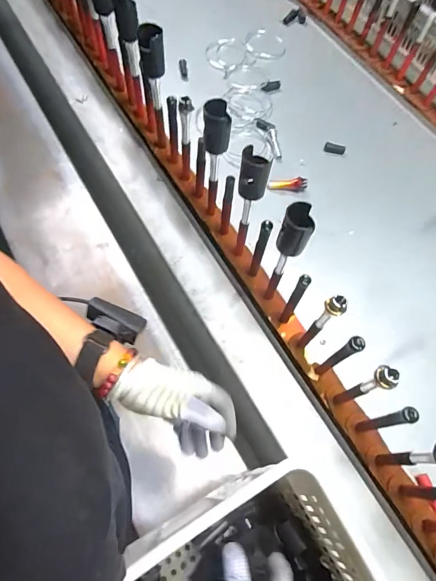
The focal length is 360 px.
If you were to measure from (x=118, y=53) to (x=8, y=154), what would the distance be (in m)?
0.52

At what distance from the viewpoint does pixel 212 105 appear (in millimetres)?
557

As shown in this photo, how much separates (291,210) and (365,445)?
0.38 meters

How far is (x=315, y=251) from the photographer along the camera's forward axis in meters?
0.79

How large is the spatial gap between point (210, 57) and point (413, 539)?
120.1 cm

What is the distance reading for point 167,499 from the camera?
28.25 inches

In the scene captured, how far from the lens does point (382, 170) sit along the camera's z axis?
2.848 feet

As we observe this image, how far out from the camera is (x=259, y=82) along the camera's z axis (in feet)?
3.27

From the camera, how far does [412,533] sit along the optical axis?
50.9 centimetres

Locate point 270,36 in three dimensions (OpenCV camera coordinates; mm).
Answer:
(148, -720, 1119)

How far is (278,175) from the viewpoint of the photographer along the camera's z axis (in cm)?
88.2

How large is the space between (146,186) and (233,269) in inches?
11.14

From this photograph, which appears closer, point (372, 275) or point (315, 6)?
point (372, 275)

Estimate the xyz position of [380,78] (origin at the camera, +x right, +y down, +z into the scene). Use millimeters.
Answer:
(428, -551, 1023)

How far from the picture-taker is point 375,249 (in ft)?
2.52

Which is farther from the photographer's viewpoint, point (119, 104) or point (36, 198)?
point (36, 198)

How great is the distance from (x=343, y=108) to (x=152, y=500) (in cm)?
100.6

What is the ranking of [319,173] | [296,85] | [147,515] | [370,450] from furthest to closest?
[296,85], [319,173], [147,515], [370,450]

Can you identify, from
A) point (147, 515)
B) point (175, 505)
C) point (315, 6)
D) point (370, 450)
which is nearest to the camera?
point (370, 450)

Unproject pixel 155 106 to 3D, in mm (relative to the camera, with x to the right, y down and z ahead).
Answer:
(-123, -354, 746)

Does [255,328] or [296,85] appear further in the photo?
[296,85]

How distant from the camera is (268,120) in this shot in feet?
3.12

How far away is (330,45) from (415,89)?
0.898 feet
